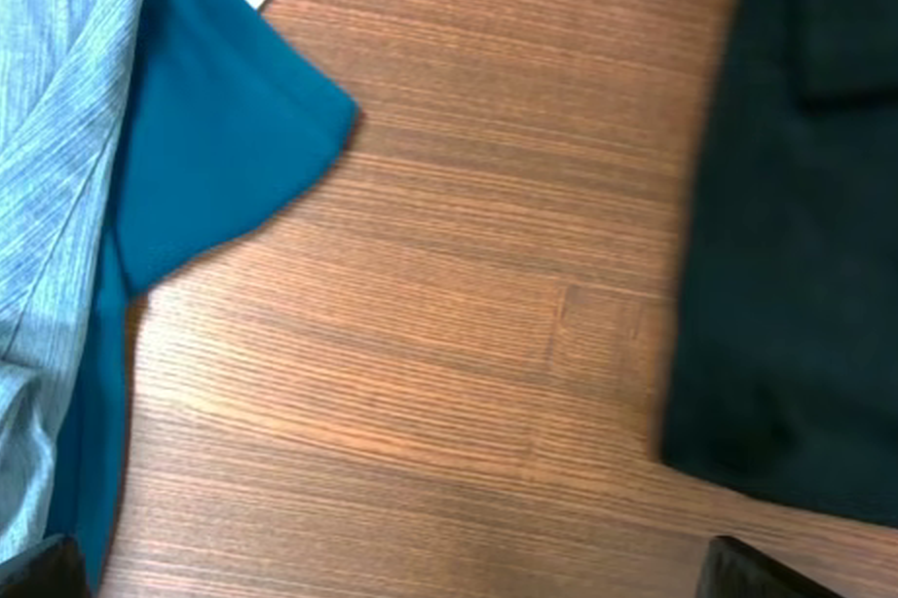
Relative to my fingers, the fabric at <846, 404> is on my right.
The gripper's remaining advance to be level with the fabric at <846, 404> is 7.4 inches.
